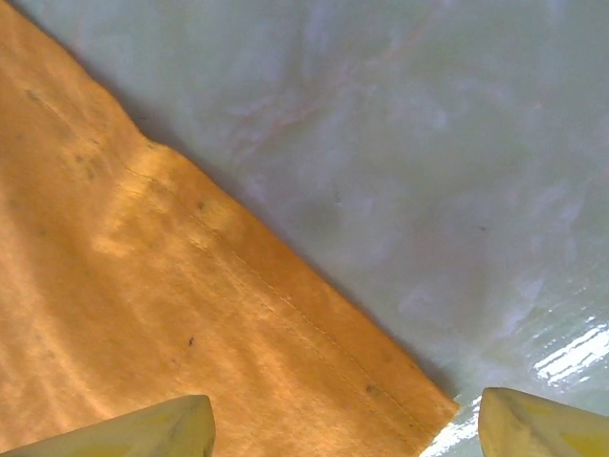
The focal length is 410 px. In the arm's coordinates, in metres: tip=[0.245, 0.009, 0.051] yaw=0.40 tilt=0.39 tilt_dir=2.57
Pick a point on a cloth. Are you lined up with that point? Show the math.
Cloth: at (148, 292)
Spot straight below the gripper: (373, 349)
Gap right in the image ≈ -0.082 m
Gap up in the image ≈ 0.017 m
Image right, in the arm's axes = (cos(yaw), sin(yaw)) = (cos(0.40), sin(0.40)) = (0.921, 0.389)
Image up, in the arm's axes = (-sin(yaw), cos(yaw)) = (-0.389, 0.921)
Move = gap right · image right + gap up · image up = -0.082 · (0.921, 0.389) + 0.017 · (-0.389, 0.921) = (-0.082, -0.016) m
Goal = tip + move = (0.245, 0.009) + (-0.082, -0.016) = (0.163, -0.007) m
Length of the move = √((-0.082)² + (-0.016)²) = 0.084 m
Lined up (within 0.02 m)? 0.084 ≥ 0.02, so no
